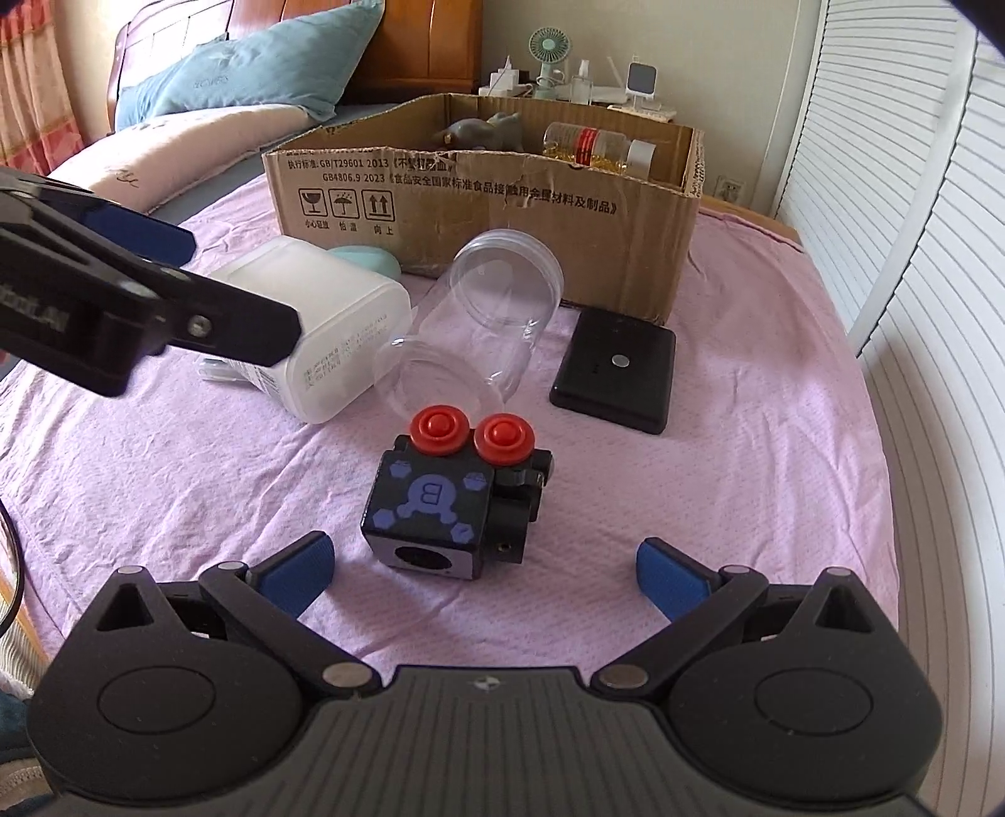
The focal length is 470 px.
To fit around the flat black box, the fingers should spread 0.050 m.
Comparing the black cube toy with the flat black box, the object at greater depth is the flat black box.
